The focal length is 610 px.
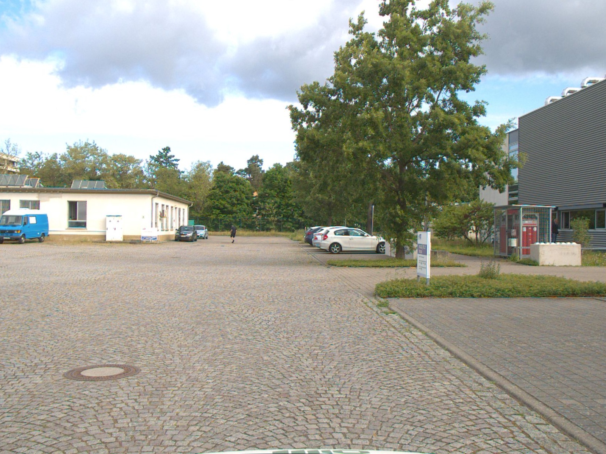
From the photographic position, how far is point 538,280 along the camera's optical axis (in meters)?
14.2

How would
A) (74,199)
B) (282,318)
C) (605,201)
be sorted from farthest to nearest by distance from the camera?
(74,199) > (605,201) > (282,318)

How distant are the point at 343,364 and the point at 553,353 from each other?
2.55m

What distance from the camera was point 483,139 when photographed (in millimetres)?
22013

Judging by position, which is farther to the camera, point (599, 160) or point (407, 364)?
point (599, 160)

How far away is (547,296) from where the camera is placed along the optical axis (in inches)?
518

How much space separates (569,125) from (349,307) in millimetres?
28895

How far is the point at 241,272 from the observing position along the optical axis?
65.8 feet

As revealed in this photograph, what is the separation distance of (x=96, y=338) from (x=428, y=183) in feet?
56.0

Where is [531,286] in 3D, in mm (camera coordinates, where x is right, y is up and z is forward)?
(5085, -1278, 13769)

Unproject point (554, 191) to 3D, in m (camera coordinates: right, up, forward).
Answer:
(15.24, 2.03, 37.39)

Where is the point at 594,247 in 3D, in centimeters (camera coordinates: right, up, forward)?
(1278, -87, 2717)

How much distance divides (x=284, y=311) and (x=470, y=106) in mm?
14974

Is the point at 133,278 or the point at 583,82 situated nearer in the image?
the point at 133,278

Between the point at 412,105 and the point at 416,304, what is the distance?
1526 cm

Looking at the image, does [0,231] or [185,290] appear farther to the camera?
[0,231]

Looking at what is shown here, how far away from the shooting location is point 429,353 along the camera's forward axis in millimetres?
7471

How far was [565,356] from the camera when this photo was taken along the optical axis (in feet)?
23.4

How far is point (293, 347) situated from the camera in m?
7.68

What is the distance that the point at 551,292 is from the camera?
13344 mm

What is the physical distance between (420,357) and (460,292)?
6461mm

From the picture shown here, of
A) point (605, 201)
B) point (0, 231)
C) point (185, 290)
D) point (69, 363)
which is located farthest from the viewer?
point (0, 231)

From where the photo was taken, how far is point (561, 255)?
23.1 m
